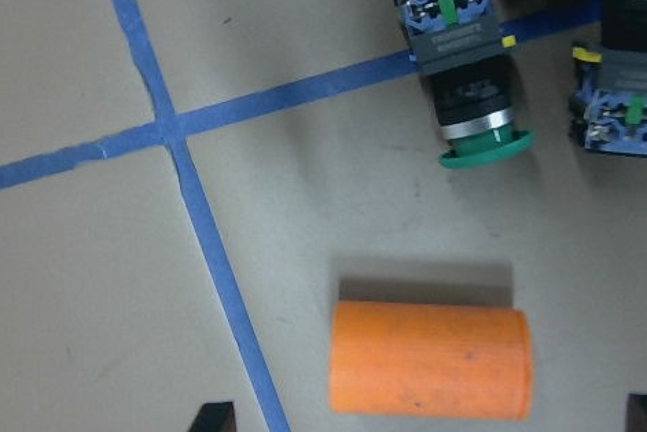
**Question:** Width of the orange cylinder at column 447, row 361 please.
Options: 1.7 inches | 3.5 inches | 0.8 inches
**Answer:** 1.7 inches

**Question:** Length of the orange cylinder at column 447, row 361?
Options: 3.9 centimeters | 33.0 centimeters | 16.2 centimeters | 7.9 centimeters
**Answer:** 7.9 centimeters

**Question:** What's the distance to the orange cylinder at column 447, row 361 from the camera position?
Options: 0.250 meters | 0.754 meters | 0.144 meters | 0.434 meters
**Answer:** 0.250 meters

